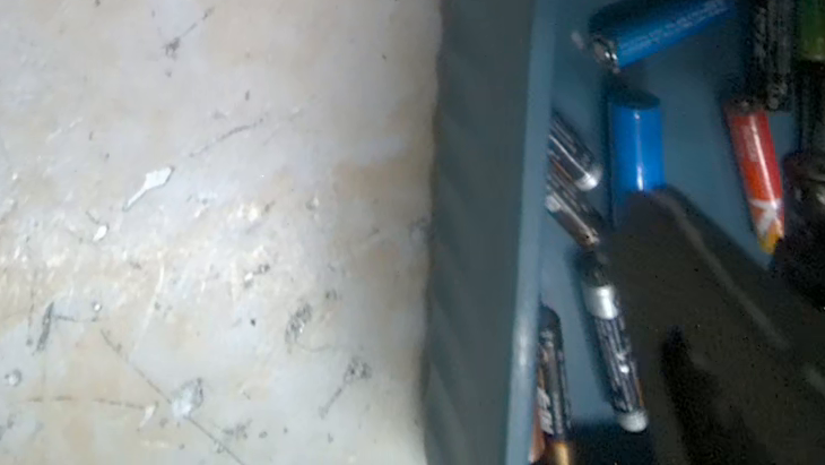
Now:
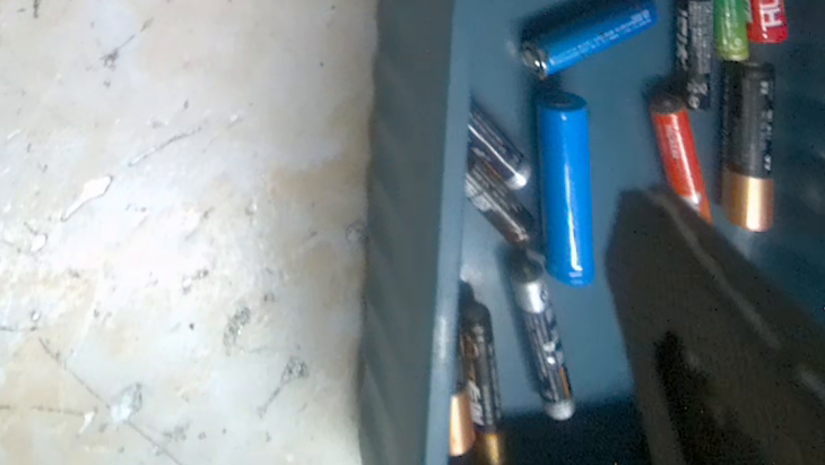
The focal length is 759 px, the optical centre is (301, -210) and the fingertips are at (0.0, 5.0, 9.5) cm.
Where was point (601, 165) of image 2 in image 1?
[674, 166]
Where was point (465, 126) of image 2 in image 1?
[544, 121]
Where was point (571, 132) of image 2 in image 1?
[644, 132]
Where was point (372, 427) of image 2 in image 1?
[440, 431]
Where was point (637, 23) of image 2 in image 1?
[712, 18]
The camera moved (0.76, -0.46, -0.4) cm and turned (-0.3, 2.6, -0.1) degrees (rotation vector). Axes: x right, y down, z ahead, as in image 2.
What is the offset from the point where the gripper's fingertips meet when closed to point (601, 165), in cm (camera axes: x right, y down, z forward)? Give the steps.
Same point in image 1: (674, 166)
Lens distortion: small
With the camera's turn undone = (674, 166) rotated by (0.3, -2.6, 0.1) degrees = (631, 154)
Parallax in x = 631 - 601 = 30 px
Pixels from centre = 631 - 301 = 330 px
Depth = (focal length * move right - pixels from centre * move ahead) / parallax = (759 * 0.76 - 330 * (-0.4)) / 30 = (576.84 - (-132)) / 30 = 708.84 / 30 = 23.6 cm
Right of the camera ~ 9.4 cm
Down from the camera ~ 10.9 cm
Offset = (right, down, depth) - fingertips = (9.4, 10.9, 23.6) - (0.0, 5.0, 9.5) = (9.4, 5.9, 14.1) cm
Would closing now pinch that exact spot? no
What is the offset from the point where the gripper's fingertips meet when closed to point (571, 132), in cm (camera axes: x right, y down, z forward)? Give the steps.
Same point in image 1: (644, 132)
Lens distortion: small
With the camera's turn undone = (644, 132) rotated by (0.3, -2.6, 0.1) degrees = (602, 121)
Parallax in x = 602 - 571 = 31 px
Pixels from centre = 602 - 301 = 301 px
Depth = (focal length * move right - pixels from centre * move ahead) / parallax = (759 * 0.76 - 301 * (-0.4)) / 31 = (576.84 - (-120.4)) / 31 = 697.24 / 31 = 22.5 cm
Right of the camera ~ 8.0 cm
Down from the camera ~ 9.5 cm
Offset = (right, down, depth) - fingertips = (8.0, 9.5, 22.5) - (0.0, 5.0, 9.5) = (8.0, 4.5, 13.0) cm
Would closing now pinch that exact spot? no
